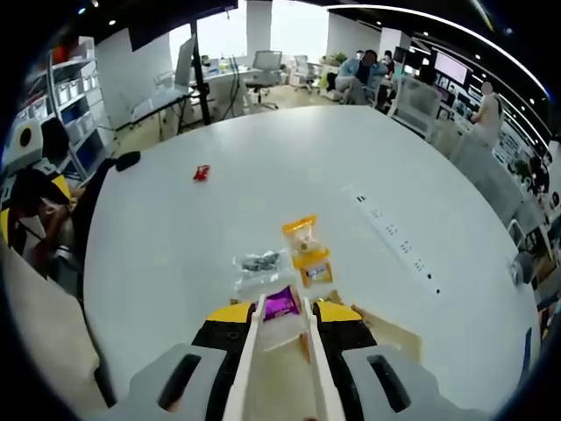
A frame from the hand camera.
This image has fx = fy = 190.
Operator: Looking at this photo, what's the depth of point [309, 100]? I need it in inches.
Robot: 118
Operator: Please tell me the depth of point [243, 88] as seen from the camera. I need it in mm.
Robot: 1599
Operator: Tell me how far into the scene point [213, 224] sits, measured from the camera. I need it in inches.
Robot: 11
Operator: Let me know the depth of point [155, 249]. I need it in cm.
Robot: 25
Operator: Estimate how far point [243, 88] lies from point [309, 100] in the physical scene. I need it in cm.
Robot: 187
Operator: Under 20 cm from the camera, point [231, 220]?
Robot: No
